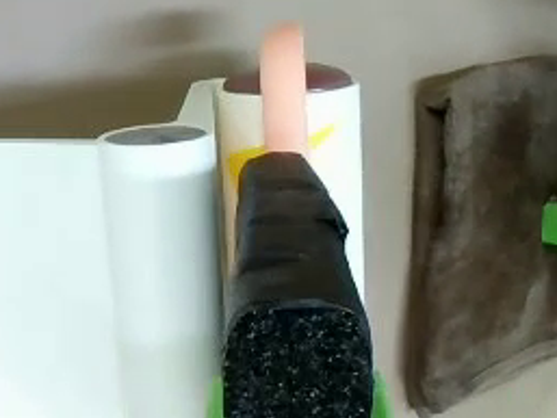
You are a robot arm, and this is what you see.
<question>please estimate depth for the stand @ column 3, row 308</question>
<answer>The camera is 20 cm from the stand @ column 3, row 308.</answer>
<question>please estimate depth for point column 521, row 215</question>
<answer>The camera is 38 cm from point column 521, row 215.</answer>
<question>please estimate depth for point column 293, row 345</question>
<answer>The camera is 10 cm from point column 293, row 345.</answer>
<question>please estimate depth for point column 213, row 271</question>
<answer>The camera is 17 cm from point column 213, row 271.</answer>
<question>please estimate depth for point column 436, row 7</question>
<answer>The camera is 34 cm from point column 436, row 7.</answer>
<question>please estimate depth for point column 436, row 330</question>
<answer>The camera is 36 cm from point column 436, row 330.</answer>
